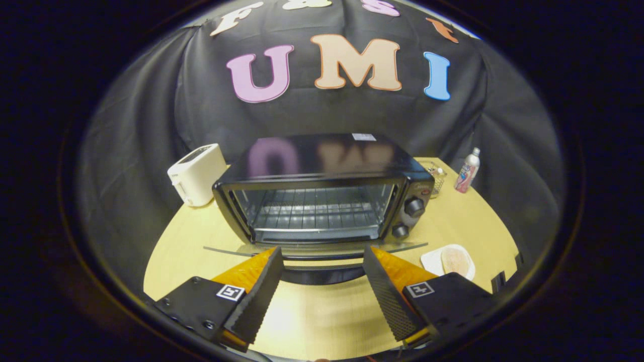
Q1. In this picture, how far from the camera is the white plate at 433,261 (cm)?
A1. 25.3 centimetres.

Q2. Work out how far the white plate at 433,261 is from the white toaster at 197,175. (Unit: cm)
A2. 63.6 centimetres.

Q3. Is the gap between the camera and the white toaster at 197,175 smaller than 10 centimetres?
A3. No.

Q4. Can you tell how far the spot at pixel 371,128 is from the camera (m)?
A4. 0.618 metres.

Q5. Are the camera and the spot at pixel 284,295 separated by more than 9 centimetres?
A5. Yes.

